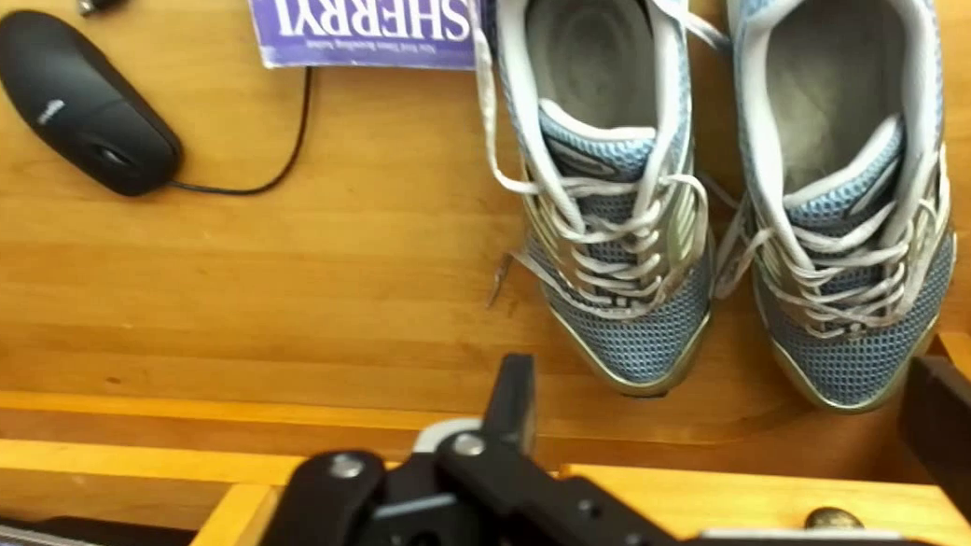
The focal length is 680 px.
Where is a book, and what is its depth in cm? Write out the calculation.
Position in the image: (359, 15)
Edge pixels: (252, 19), (467, 19)
Size in pixels = 467 - 252 = 215 px
True size: about 9.9 cm
Distance = focal length * true size / size in pixels = 680 * 9.9 / 215 = 31.3 cm
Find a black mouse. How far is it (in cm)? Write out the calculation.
Position in the image: (84, 104)
Edge pixels: (42, 140), (119, 71)
Size in pixels = sqrt((119 - 42)^2 + (140 - 71)^2) = 103 px
True size: about 5.7 cm
Distance = focal length * true size / size in pixels = 680 * 5.7 / 103 = 37.6 cm
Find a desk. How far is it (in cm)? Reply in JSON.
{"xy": [312, 287], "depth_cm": 45.6}
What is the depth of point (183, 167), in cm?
41.5
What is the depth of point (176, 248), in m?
0.449
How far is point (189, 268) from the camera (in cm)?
45.7
